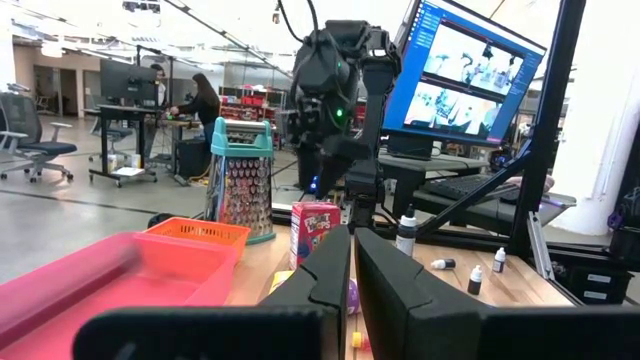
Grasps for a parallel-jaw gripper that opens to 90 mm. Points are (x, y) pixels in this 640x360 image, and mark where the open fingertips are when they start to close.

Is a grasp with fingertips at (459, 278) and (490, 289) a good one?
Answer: Yes

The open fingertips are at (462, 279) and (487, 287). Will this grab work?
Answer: Yes

